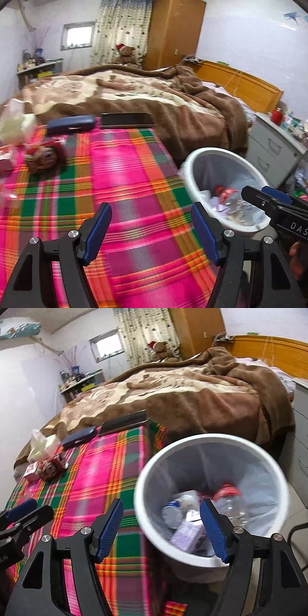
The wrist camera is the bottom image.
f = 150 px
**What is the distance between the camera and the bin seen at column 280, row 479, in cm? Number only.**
15.9

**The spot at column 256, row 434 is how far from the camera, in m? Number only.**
0.543

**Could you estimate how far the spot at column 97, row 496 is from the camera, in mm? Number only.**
248

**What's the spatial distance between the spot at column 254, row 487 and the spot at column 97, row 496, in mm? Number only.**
291

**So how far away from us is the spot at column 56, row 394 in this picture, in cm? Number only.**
182.0

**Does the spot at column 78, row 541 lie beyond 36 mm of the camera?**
Yes.

